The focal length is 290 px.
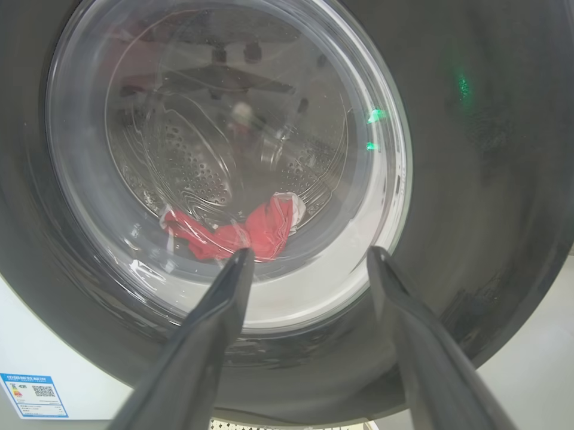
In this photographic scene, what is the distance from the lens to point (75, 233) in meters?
0.31

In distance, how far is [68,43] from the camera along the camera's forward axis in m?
0.24

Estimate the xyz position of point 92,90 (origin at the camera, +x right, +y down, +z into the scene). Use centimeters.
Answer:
(-18.2, -11.7, 27.7)

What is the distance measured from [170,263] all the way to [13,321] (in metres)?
0.20

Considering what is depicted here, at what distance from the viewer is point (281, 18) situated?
0.811 ft

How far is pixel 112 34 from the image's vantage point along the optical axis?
0.25 m

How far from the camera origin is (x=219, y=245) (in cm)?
38.4

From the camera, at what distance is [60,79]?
0.26 metres

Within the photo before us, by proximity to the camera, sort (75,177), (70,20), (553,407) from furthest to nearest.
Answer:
(553,407), (75,177), (70,20)

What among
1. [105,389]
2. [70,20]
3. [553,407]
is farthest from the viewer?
[553,407]

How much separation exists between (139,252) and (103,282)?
0.155ft

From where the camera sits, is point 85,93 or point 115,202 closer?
point 85,93

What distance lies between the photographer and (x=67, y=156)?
0.29 m

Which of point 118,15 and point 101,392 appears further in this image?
point 101,392

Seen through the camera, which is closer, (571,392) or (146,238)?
(146,238)

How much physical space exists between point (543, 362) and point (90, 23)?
1096 mm

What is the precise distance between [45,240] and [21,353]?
8.18 inches

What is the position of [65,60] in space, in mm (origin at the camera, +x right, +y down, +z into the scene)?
(-189, -132, 249)

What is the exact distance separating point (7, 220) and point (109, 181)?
92 millimetres

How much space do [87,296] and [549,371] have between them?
99.6cm

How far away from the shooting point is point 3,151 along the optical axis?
0.815ft

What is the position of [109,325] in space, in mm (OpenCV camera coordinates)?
(-189, 119, 322)

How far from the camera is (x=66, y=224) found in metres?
0.30
